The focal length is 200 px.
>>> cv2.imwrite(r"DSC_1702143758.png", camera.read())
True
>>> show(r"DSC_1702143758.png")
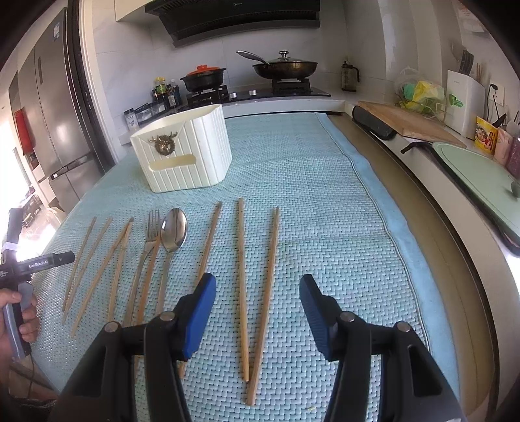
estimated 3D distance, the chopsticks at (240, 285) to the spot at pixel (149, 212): 23 centimetres.
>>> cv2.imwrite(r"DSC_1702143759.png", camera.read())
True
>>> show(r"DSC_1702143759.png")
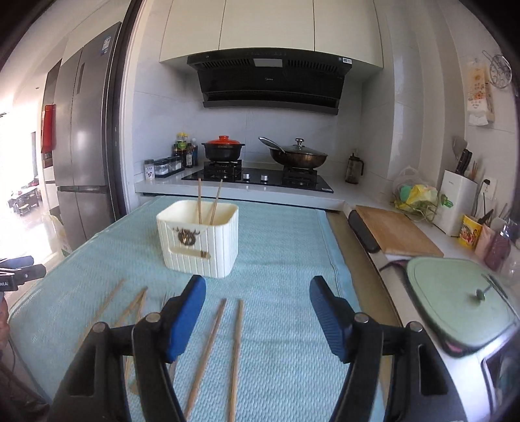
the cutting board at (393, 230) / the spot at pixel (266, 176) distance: 63 centimetres.
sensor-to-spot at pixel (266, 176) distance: 94 centimetres.
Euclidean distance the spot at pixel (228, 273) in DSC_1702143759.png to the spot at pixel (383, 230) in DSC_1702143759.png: 43 centimetres.
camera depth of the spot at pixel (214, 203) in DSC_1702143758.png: 30 centimetres.
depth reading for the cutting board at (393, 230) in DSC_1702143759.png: 49 centimetres.
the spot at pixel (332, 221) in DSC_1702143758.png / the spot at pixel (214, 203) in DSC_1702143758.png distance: 17 centimetres.
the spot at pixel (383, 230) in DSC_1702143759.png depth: 48 centimetres.
